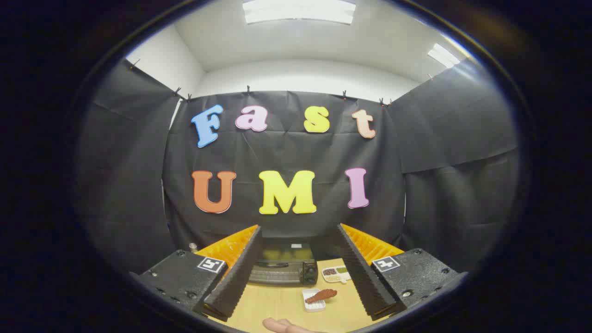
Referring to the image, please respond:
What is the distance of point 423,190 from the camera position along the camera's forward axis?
75.5cm

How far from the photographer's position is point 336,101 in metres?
1.13

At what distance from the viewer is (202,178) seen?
84.1 cm

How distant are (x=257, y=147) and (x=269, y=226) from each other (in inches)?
22.92

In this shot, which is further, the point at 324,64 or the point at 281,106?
the point at 324,64

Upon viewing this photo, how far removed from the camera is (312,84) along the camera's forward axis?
1.29 m

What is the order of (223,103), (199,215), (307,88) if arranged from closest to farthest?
1. (199,215)
2. (223,103)
3. (307,88)

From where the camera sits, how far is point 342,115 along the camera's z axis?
1094 millimetres

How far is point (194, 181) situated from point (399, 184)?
4.913 feet

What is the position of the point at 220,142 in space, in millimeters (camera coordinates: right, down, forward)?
(-554, -206, 915)

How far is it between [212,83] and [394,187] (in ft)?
7.56

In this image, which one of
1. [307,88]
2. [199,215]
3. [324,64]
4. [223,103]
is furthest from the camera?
[324,64]

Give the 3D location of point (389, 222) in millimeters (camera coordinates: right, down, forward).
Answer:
(662, 462, 892)

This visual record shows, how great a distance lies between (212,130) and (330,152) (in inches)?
34.58

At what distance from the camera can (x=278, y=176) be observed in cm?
93.1

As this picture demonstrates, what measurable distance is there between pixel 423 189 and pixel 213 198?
4.672 feet

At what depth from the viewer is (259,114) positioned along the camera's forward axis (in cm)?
99.7

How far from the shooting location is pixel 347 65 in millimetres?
1450

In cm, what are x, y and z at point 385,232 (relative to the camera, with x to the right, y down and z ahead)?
(63.1, 54.5, 87.6)

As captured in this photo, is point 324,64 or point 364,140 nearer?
point 364,140

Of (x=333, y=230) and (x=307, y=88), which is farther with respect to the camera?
(x=307, y=88)

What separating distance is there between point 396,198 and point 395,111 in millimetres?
875

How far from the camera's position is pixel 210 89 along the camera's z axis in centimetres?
124.5
